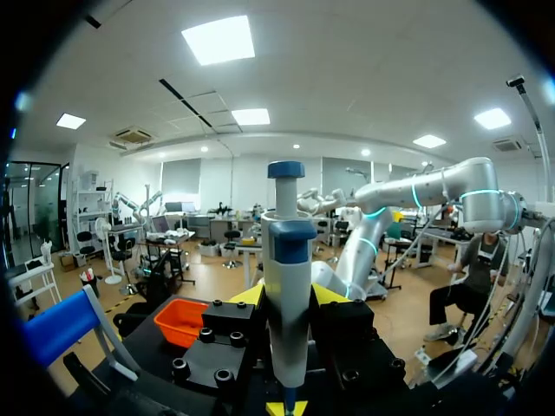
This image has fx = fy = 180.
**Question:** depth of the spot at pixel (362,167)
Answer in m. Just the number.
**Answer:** 5.2

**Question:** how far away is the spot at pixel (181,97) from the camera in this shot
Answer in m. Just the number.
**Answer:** 1.8

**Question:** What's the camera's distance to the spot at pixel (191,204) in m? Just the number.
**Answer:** 4.9

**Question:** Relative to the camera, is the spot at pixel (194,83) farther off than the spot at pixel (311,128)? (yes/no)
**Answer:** No

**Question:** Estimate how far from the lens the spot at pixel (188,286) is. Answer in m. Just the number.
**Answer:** 2.1

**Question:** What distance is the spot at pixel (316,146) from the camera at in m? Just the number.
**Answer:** 4.1

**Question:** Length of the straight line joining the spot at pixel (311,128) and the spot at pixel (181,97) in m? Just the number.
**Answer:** 2.5

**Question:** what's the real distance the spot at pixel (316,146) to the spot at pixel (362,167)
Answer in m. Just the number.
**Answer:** 2.0

